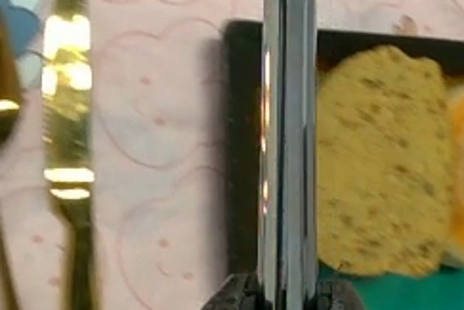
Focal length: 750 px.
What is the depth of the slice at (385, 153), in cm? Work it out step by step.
Actual span ≈ 10.9 cm
Edges: (385, 46), (385, 272)
Span in the image = 272 − 46 = 226 px
Distance from the camera = focal length × actual span ÷ span in the image = 750 × 10.9 ÷ 226 = 36.2 cm
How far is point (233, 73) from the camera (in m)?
0.349
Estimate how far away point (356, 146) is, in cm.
36.2
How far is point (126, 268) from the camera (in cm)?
35.2
